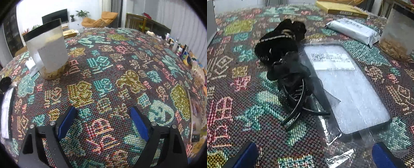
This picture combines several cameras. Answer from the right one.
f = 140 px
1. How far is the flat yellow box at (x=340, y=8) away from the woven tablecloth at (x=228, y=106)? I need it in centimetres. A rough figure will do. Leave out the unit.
51
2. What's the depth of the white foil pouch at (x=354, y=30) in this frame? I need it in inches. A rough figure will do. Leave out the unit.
12
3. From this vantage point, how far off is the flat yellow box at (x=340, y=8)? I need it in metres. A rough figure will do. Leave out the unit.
0.47
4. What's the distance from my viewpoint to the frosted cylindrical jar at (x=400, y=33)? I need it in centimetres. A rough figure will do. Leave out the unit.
24
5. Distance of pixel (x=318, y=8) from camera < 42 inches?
Yes
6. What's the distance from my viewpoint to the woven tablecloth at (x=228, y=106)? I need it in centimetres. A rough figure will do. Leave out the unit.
14
